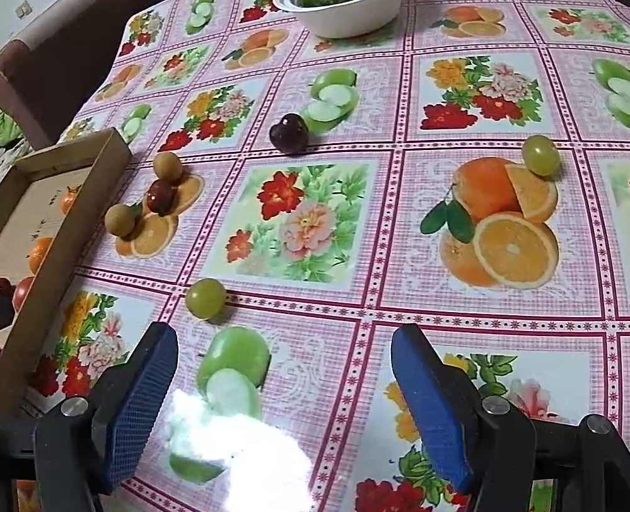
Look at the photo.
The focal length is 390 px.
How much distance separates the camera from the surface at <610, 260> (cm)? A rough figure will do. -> Somewhere near 16 centimetres.
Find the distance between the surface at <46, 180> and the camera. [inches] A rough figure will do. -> It's roughly 15 inches from the lens.
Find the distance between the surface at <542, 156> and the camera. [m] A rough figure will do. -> The camera is 0.19 metres from the surface at <542, 156>.
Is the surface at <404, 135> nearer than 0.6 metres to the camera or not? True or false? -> True
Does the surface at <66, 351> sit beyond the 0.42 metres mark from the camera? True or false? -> False
